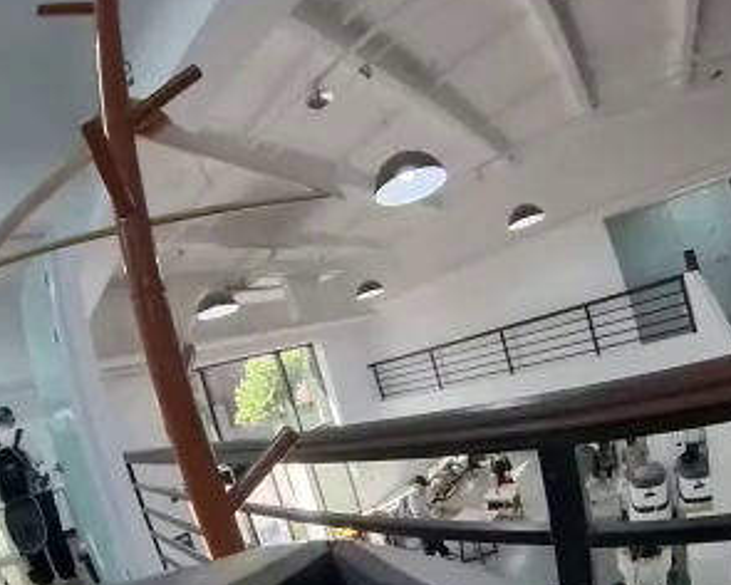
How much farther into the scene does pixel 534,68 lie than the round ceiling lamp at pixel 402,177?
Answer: Approx. 1.44 m
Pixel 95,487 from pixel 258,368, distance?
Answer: Approx. 4.60 m
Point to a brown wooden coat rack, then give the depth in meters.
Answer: 137,251, 0.31 m
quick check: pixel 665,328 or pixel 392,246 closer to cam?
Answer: Pixel 665,328
